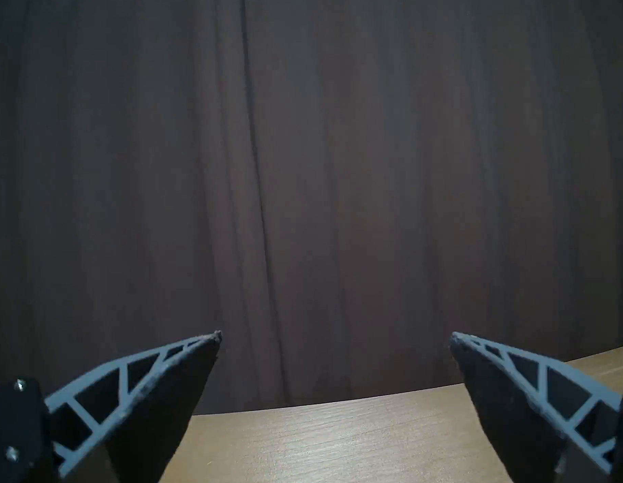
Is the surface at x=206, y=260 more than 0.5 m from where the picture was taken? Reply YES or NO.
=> YES.
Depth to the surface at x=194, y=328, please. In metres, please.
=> 0.91 m.
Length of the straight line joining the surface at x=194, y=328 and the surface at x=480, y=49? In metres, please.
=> 1.12 m.
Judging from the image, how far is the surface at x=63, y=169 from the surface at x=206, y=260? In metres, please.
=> 0.51 m.
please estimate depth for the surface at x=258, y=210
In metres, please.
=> 0.90 m.
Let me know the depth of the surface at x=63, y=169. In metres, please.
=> 0.91 m.
